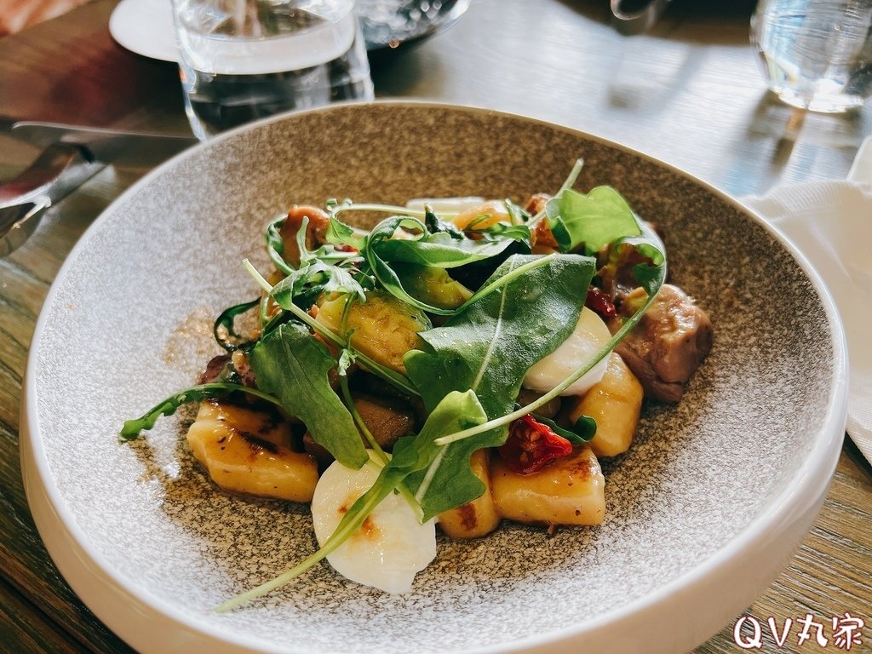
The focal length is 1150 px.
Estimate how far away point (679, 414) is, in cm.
35.3
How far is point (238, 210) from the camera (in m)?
0.42
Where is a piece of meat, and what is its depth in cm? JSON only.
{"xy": [664, 341], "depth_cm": 35.0}
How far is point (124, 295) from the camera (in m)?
0.38
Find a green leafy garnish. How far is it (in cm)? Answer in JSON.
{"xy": [387, 482], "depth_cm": 31.0}
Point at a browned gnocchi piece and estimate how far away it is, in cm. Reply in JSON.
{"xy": [250, 452], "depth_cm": 33.3}
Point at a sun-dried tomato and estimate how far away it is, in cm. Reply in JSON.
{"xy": [532, 445], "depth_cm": 32.4}
